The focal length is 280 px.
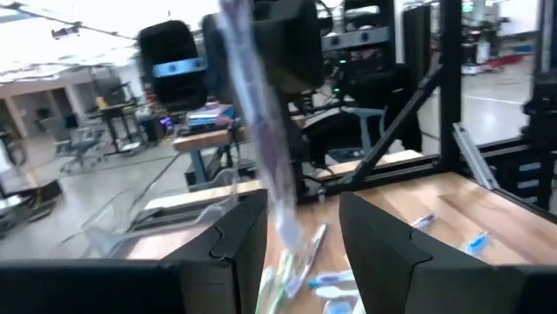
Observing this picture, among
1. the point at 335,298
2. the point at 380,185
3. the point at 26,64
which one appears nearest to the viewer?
the point at 335,298

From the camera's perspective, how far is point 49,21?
15.424ft

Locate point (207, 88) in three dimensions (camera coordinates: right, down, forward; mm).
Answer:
(-56, -54, 215)

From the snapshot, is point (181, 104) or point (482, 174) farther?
point (482, 174)

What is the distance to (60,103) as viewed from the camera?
5075mm

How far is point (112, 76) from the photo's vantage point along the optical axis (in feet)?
17.428

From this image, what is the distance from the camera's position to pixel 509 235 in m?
0.417

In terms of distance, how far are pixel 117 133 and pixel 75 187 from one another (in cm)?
158.7

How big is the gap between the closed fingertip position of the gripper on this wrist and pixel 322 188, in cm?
53.7

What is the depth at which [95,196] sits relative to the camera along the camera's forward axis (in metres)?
3.694

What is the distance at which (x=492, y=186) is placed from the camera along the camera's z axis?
542 mm

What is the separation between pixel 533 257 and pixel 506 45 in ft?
20.137

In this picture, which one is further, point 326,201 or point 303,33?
point 326,201

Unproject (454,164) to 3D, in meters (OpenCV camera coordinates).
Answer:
(0.394, 0.011, 0.632)

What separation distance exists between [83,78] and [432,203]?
6.234 meters

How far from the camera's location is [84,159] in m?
5.364

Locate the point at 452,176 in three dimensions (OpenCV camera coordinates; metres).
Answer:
(0.385, 0.038, 0.627)

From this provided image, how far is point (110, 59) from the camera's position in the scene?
521.5cm

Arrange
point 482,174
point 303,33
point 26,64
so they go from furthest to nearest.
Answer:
point 26,64 → point 482,174 → point 303,33

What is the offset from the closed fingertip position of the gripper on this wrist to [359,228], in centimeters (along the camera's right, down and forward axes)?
(1.4, 0.2, -2.5)

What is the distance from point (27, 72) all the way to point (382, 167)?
6229mm

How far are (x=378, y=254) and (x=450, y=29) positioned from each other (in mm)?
624

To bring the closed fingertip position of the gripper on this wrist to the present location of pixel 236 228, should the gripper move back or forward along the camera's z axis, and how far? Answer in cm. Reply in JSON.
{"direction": "back", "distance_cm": 3.6}

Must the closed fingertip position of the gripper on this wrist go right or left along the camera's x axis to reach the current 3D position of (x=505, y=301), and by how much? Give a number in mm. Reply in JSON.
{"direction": "right", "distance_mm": 21}

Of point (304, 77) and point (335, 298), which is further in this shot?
point (335, 298)

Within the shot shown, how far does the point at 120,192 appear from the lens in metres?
3.702

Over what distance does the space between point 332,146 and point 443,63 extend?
60.54 inches
